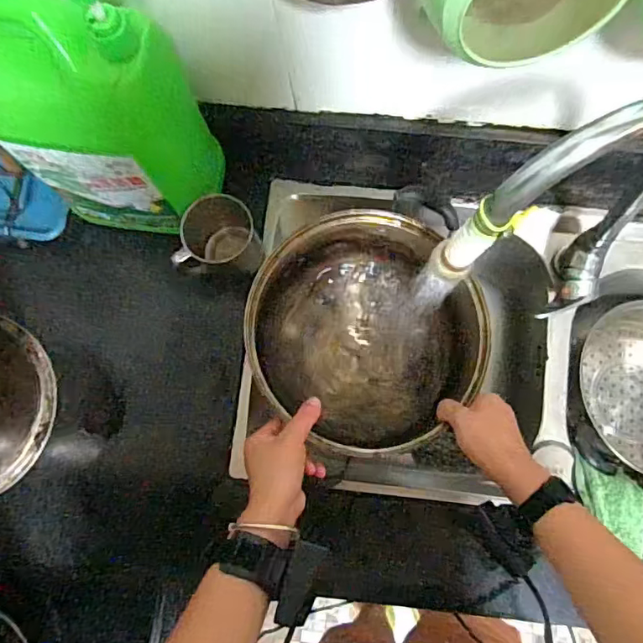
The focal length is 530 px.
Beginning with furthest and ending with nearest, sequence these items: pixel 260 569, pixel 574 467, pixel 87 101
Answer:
pixel 574 467, pixel 87 101, pixel 260 569

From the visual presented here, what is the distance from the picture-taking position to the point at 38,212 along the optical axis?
2.357 feet

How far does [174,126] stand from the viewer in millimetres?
590

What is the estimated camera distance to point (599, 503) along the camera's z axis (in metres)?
0.571

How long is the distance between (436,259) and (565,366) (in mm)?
279

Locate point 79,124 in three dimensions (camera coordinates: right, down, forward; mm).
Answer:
(-218, -175, 530)

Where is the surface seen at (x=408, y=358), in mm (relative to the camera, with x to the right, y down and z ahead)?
(112, 49, 653)

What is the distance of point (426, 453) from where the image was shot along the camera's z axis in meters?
0.520

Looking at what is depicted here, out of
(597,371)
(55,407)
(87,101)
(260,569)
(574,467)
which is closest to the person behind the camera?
(260,569)

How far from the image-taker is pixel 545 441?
2.078ft

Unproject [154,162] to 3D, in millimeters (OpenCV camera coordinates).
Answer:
(-165, -156, 575)

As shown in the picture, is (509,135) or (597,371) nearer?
(509,135)

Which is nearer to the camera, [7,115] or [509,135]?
[7,115]

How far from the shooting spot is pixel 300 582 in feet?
1.388

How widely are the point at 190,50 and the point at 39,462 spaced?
1.675ft

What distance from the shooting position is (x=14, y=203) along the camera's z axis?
2.322 feet

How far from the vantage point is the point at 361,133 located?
695 millimetres

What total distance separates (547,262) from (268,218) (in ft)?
1.215

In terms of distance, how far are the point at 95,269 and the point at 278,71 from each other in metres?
0.338

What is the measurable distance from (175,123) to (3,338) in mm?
332

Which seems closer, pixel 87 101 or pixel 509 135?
pixel 87 101

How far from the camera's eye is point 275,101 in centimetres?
67.5

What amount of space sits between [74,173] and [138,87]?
0.133 metres
